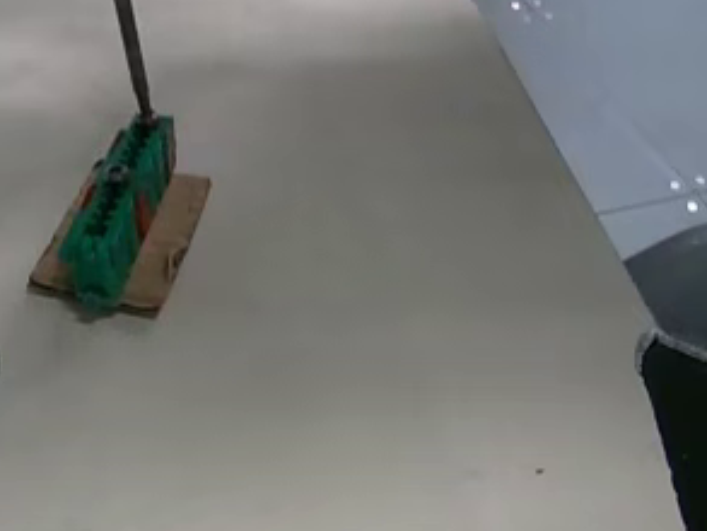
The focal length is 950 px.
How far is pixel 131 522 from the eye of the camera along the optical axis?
151 mm

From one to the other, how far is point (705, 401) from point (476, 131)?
0.482 feet

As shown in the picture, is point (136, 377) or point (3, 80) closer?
point (136, 377)

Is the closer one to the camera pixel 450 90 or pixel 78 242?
pixel 78 242

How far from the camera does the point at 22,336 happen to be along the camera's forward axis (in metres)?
0.18

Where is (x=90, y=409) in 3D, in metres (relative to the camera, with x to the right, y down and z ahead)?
(-0.047, 0.026, 0.166)

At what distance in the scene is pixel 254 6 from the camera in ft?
0.86

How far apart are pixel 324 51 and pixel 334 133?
33mm

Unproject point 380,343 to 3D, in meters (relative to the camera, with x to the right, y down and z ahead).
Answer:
(0.005, 0.015, 0.183)

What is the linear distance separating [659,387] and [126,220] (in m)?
0.11

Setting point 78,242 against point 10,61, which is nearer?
point 78,242

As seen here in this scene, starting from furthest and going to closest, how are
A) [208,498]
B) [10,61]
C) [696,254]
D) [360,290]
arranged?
[696,254] > [10,61] > [360,290] > [208,498]

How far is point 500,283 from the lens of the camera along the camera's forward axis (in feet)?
0.65

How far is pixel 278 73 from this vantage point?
240mm

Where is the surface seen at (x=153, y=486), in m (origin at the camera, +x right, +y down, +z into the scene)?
(-0.034, 0.037, 0.156)

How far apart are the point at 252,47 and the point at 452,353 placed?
107 mm

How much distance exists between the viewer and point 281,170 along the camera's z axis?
8.49 inches

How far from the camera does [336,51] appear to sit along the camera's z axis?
0.817ft

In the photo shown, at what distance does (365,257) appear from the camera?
19.9 cm

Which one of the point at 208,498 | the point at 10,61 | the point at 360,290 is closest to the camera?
the point at 208,498

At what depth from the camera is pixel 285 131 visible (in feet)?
0.74

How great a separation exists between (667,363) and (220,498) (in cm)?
8.4

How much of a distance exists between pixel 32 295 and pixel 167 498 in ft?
0.18
